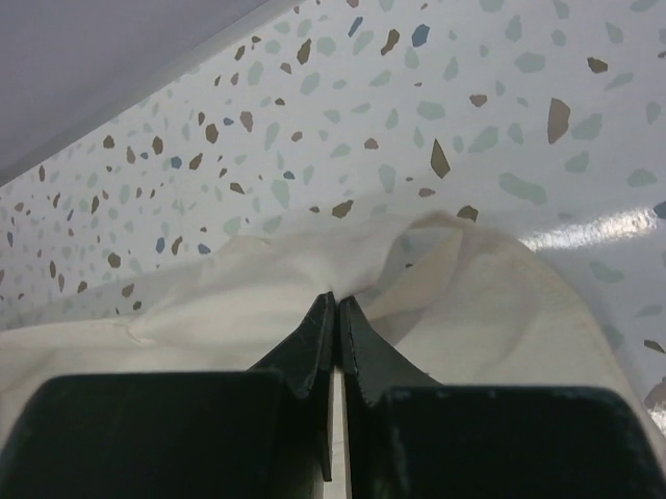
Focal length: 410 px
the surface at (34, 247) camera depth	49.2 centimeters
point-to-point distance the surface at (286, 357)–the surface at (281, 90)	29.6 centimeters
farther from viewpoint the surface at (286, 357) vs the surface at (292, 403)	the surface at (286, 357)
the surface at (600, 412) camera depth	3.2 centimeters
